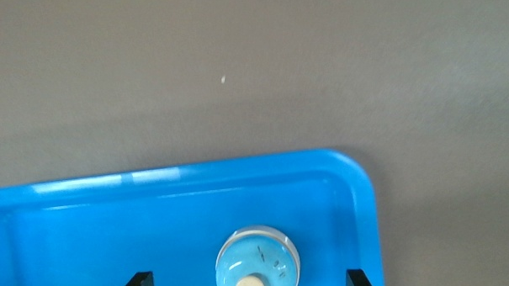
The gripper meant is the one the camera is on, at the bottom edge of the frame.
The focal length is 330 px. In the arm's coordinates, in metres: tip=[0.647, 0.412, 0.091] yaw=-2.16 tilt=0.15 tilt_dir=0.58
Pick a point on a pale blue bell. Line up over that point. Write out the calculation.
Pale blue bell: at (257, 272)
Spot straight below the gripper: (269, 234)
Offset right in the image ≈ -0.006 m
Offset up in the image ≈ -0.021 m
Image right, in the arm's axes = (cos(yaw), sin(yaw)) = (cos(-2.16), sin(-2.16)) = (-0.556, -0.831)
Image up, in the arm's axes = (-sin(yaw), cos(yaw)) = (0.831, -0.556)
Move = offset right × image right + offset up × image up = -0.006 × (-0.556, -0.831) + (-0.021) × (0.831, -0.556) = (-0.014, 0.017) m
New position = tip + move = (0.647, 0.412) + (-0.014, 0.017) = (0.633, 0.429) m
Length of the move = √((-0.014)² + 0.017²) = 0.022 m
Lined up already (within 0.02 m)? 0.022 ≥ 0.02, so no
